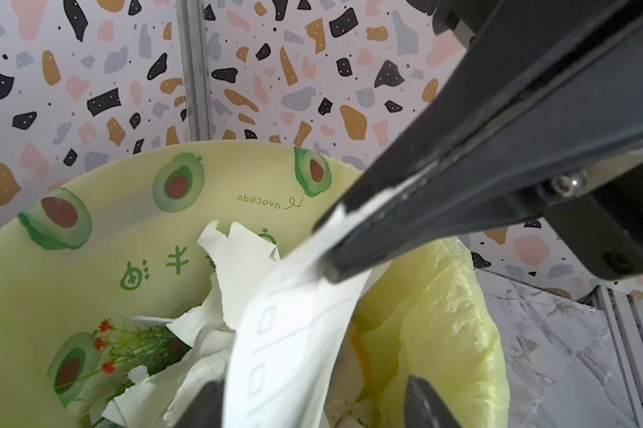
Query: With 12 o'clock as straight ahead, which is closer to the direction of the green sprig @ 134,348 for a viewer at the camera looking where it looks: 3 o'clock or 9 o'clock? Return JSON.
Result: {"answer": "9 o'clock"}
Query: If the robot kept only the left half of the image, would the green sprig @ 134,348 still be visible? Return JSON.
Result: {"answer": "yes"}
